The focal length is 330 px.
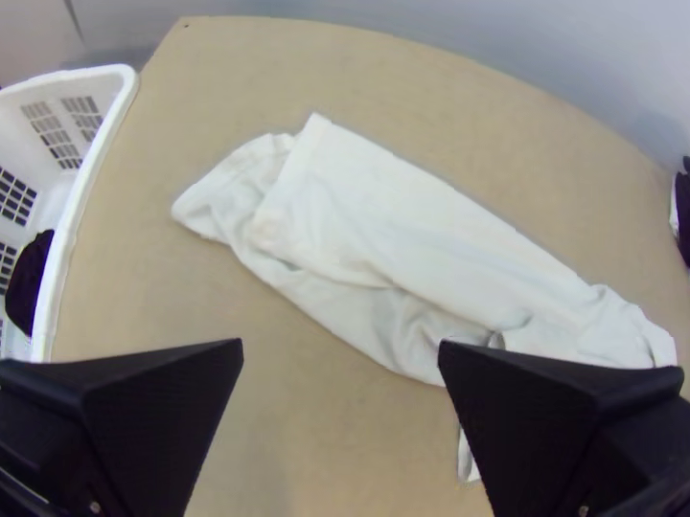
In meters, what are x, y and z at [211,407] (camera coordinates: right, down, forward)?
(-0.038, 0.042, 0.081)

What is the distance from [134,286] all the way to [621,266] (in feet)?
1.898

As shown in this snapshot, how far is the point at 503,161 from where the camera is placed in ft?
1.133

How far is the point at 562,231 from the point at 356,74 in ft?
1.011

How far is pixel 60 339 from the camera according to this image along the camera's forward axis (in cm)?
22.1

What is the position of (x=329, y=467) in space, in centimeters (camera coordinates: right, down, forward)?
(-1.2, 17.3, 23.3)

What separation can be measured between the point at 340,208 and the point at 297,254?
55 millimetres

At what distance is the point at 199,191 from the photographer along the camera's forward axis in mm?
264

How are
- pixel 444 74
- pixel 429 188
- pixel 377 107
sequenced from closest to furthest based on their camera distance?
pixel 429 188, pixel 377 107, pixel 444 74

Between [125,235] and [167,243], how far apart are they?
0.159 ft

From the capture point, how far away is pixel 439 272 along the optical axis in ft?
0.864

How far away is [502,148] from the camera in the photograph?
1.152ft

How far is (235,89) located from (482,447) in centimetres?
37.9

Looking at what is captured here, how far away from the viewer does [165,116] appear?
0.980ft

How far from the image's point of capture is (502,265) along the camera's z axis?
0.934ft

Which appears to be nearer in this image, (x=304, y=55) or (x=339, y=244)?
(x=339, y=244)

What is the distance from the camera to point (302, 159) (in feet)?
0.954

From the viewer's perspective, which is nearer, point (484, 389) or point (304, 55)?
point (484, 389)

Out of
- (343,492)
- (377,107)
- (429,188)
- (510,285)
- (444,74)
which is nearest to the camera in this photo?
(343,492)

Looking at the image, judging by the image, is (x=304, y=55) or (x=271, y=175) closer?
(x=271, y=175)

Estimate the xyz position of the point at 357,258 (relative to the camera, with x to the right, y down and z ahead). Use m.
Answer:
(0.010, 0.000, 0.253)

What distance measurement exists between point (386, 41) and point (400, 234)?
29.3 cm

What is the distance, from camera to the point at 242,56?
0.335 meters
